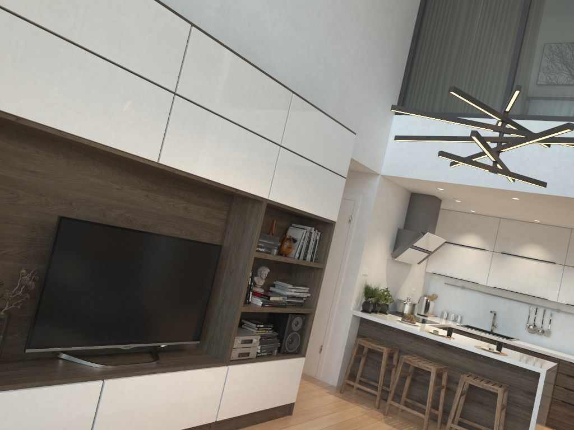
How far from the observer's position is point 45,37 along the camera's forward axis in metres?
2.11

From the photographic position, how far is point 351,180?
579cm

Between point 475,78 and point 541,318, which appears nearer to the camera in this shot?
point 475,78

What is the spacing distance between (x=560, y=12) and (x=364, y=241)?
2.99m

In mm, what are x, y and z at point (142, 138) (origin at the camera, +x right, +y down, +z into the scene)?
(-747, -399, 2573)

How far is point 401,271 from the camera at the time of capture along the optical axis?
6525mm

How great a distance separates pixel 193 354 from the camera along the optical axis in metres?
3.45

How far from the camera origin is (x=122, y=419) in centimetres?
276

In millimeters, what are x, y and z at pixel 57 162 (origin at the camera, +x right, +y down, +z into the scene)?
(-1189, -271, 2574)

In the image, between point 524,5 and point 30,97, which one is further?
point 524,5

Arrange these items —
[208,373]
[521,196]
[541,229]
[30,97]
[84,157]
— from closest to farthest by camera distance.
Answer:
1. [30,97]
2. [84,157]
3. [208,373]
4. [521,196]
5. [541,229]

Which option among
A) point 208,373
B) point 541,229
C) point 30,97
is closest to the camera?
point 30,97

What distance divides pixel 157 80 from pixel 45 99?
61 cm

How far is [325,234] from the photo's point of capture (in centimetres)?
432

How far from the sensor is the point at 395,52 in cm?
542

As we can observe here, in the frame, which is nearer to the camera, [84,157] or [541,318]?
[84,157]

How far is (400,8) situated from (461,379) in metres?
3.84

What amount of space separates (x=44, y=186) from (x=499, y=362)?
168 inches

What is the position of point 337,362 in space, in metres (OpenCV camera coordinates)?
(0.56, 1.63, 5.49)

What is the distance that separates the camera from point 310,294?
4288mm

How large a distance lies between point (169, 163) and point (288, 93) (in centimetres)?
115

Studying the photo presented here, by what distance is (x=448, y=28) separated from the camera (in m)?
5.48

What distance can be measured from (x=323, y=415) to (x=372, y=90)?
10.5ft
